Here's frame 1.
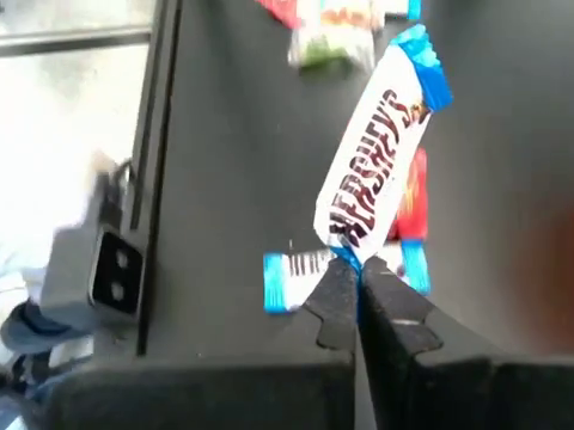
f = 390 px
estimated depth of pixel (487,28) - 31.5 centimeters
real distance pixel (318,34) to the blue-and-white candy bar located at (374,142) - 23.5 centimeters
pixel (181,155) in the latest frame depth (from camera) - 29.0 centimeters
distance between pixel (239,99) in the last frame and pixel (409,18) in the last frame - 16.5 centimeters
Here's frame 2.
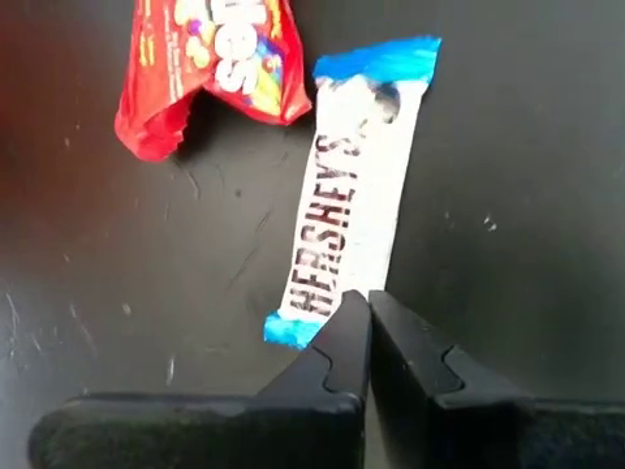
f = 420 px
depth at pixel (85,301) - 14.6 centimeters
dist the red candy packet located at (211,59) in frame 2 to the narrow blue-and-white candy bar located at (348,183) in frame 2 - 5.0 centimeters
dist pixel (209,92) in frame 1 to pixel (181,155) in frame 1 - 6.2 centimeters
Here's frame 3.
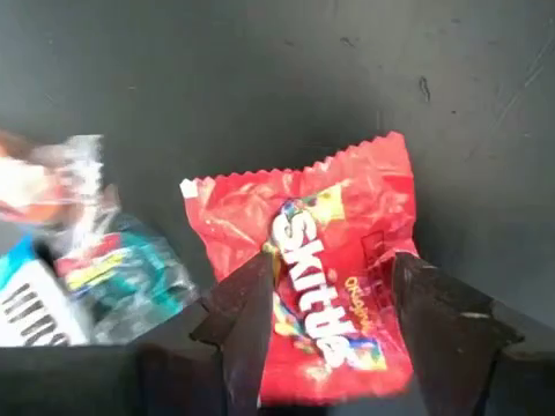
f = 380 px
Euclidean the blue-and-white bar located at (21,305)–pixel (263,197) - 8.1 centimeters
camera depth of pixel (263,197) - 10.4 centimeters
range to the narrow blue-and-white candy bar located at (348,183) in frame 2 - 12.3 centimeters
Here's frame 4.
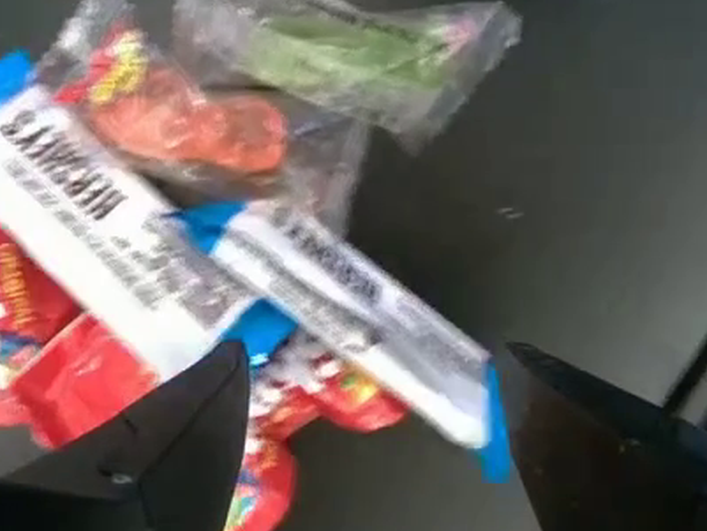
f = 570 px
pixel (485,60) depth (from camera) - 15.1 centimeters
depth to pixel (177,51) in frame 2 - 10.9 centimeters
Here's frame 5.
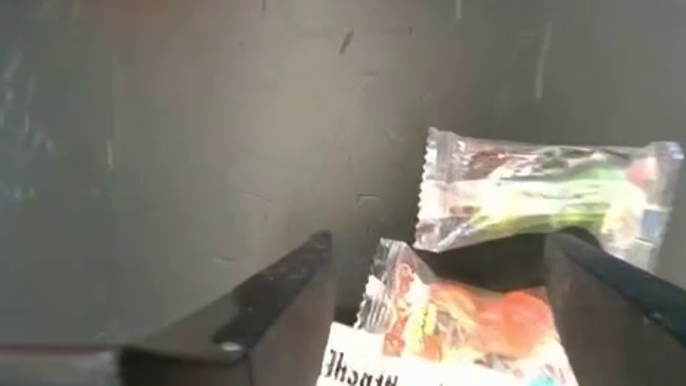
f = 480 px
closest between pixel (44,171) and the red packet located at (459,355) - the red packet located at (459,355)
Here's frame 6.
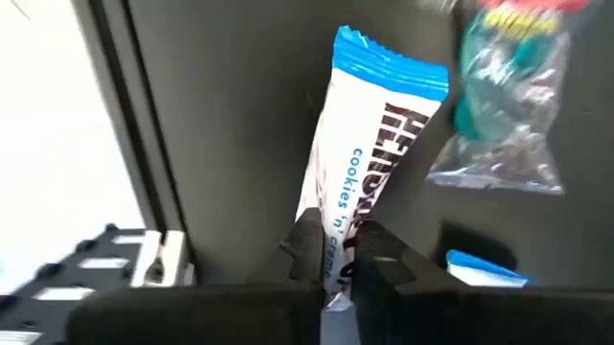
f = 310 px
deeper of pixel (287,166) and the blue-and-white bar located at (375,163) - pixel (287,166)
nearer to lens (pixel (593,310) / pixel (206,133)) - pixel (593,310)
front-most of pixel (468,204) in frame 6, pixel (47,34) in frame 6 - pixel (468,204) in frame 6
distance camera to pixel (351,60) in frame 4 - 13.0 centimeters
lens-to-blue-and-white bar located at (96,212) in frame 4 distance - 12.2 centimeters
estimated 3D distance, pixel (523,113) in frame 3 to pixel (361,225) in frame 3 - 5.9 centimeters
